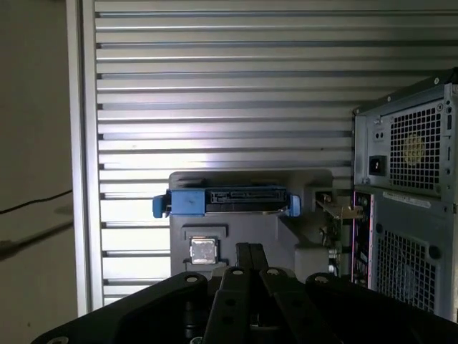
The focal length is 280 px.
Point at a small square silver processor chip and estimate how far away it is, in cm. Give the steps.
Position in the image: (204, 249)
Opposite edges: (189, 250), (217, 250)
Size in the image = 217 - 189 = 28 px
Real size ≈ 3.5 cm
Depth = focal length * real size / size in the image = 280 * 3.5 / 28 = 35.0 cm
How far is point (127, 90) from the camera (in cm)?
37.3
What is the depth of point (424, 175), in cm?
26.1
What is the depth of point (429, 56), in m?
0.373
